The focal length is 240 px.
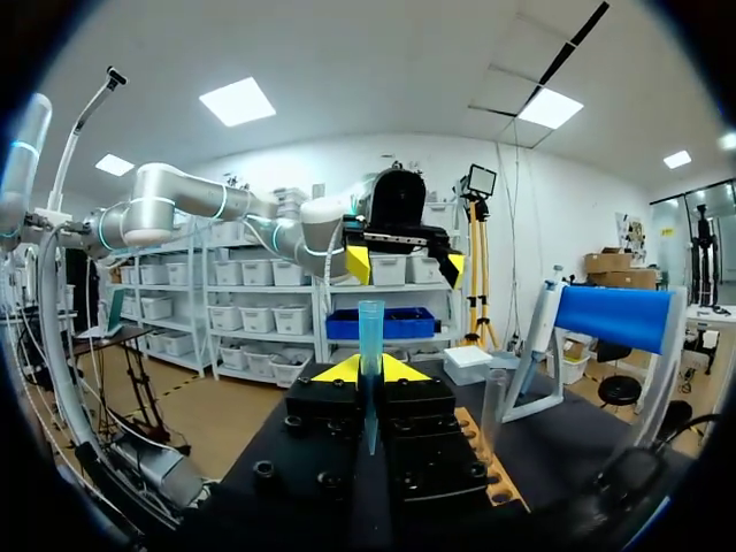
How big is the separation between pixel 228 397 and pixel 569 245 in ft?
13.679

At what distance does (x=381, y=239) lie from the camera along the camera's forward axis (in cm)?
28.5

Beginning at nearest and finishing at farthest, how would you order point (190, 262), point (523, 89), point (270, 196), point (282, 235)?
point (282, 235), point (270, 196), point (523, 89), point (190, 262)

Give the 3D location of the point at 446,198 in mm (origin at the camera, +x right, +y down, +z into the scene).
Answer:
(790, -755, 2439)

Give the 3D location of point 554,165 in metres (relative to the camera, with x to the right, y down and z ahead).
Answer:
(2.540, -1.450, 2.444)

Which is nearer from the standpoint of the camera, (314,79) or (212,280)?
(314,79)

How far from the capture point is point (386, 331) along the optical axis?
181.1 cm

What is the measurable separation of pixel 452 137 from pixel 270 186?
219.6cm

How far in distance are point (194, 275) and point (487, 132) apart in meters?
3.587

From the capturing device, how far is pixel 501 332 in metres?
2.356

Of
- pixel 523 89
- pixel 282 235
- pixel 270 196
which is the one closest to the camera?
pixel 282 235

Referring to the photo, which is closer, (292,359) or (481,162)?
(292,359)

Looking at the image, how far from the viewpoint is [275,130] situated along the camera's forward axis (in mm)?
2214

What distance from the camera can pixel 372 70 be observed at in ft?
4.784

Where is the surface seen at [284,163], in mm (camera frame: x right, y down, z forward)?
(-1020, -1214, 2489)

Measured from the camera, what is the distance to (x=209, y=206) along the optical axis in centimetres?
51.8

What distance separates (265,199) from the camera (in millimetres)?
699

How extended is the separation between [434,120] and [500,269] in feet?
5.814

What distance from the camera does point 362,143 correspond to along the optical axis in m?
2.478

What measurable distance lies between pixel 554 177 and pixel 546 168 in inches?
6.76

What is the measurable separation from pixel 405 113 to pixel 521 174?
5.307ft

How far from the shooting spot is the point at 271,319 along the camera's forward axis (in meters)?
2.037

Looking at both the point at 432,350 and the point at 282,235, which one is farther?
the point at 432,350
